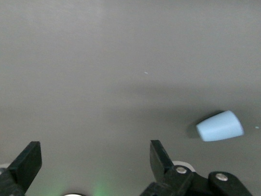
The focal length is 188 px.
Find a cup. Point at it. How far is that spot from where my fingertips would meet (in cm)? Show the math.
Where the fingertips would meet: at (96, 153), depth ≈ 16.4 cm
Cup: at (220, 126), depth ≈ 55.9 cm
Forward = object depth - fingertip depth = 55.9 - 16.4 = 39.5 cm
Right of the fingertips ≈ 34.8 cm
Down from the fingertips ≈ 7.0 cm
Straight-line distance = √(forward² + right² + down²) = √(39.5² + 34.8² + 7.0²) = 53.1 cm
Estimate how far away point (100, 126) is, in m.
0.618
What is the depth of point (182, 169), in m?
0.106
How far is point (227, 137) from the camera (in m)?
0.564
